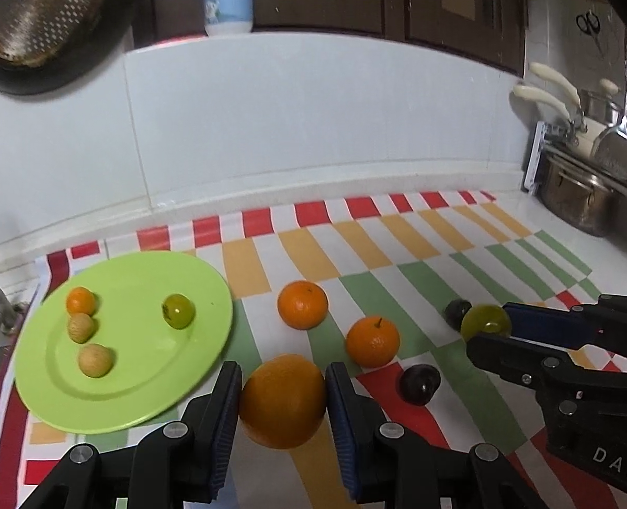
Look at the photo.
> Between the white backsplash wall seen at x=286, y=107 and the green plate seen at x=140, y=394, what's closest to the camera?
the green plate
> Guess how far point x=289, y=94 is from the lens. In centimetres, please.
36.4 centimetres
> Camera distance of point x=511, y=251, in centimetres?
38.1 centimetres
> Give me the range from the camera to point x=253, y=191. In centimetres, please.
40.5 centimetres
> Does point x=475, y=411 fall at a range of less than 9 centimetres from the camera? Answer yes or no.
no
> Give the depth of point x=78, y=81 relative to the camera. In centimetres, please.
25.0 centimetres
